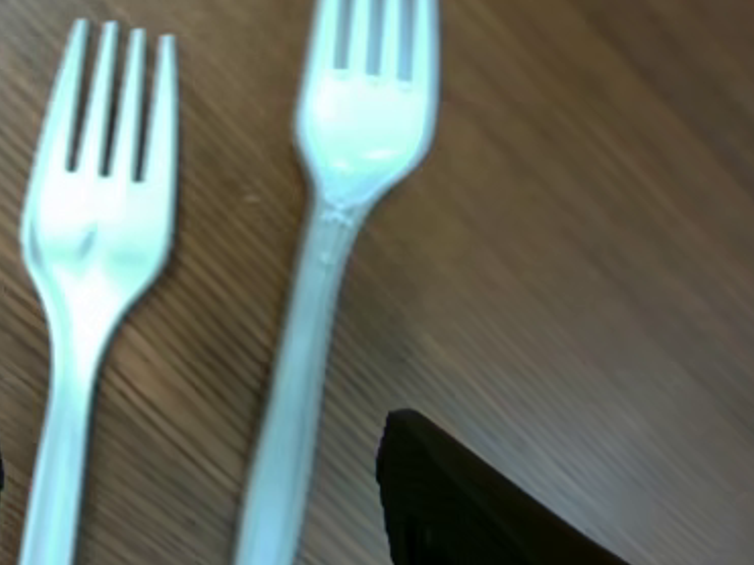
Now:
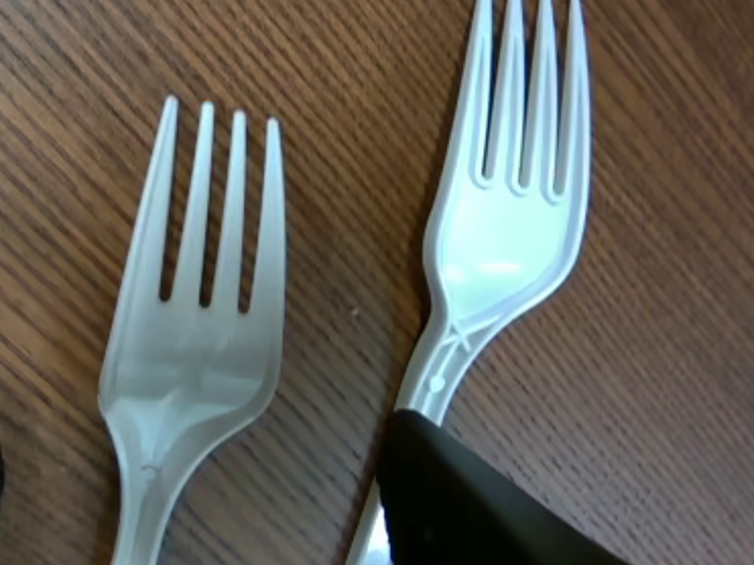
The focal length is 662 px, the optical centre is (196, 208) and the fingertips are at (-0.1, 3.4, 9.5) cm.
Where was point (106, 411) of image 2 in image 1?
[34, 274]
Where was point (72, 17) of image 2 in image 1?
out of view
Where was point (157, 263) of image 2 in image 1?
[65, 144]
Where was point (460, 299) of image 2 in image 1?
[334, 179]
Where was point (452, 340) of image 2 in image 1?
[334, 217]
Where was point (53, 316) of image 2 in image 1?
out of view
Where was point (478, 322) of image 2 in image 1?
[353, 198]
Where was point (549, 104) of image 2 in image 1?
[399, 7]
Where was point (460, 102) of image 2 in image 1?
[317, 8]
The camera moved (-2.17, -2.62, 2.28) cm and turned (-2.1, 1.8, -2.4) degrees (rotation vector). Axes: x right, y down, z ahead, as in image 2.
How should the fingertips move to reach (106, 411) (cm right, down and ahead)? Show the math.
In image 1: (34, 274)
Lens distortion: small
With the camera's turn undone = (34, 274) rotated by (2.1, -1.8, 2.4) degrees = (10, 243)
Shift in y = 243 - 411 = -168 px
Pixels from centre = 243 - 208 = 35 px
Depth = (focal length * move down - pixels from centre * move ahead) / shift = (662 * (-2.62) - 35 * 2.28) / (-168) = (-1734.44 - 79.8) / (-168) = -1814.24 / (-168) = 10.8 cm
Right of the camera = (x - centre x) * depth / focal length = (106 - 196) * 10.8 / 662 = -1.5 cm
Down from the camera = (y - centre y) * depth / focal length = (411 - 208) * 10.8 / 662 = 3.3 cm
Offset = (right, down, depth) - fingertips = (-1.5, 3.3, 10.8) - (-0.1, 3.4, 9.5) = (-1.4, -0.1, 1.3) cm
Between the fingers? maybe
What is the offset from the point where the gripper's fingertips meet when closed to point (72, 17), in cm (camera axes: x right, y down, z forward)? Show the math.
In image 1: out of view, so can't triangulate
Estimated depth ≈ 10.5 cm
Right of the camera = (x - centre x) * depth / focal length = (72 - 196) * 10.5 / 662 = -2.0 cm
Down from the camera = (y - centre y) * depth / focal length = (17 - 208) * 10.5 / 662 = -3.0 cm
Offset = (right, down, depth) - fingertips = (-2.0, -3.0, 10.5) - (-0.1, 3.4, 9.5) = (-1.9, -6.4, 1.0) cm
Between the fingers? no
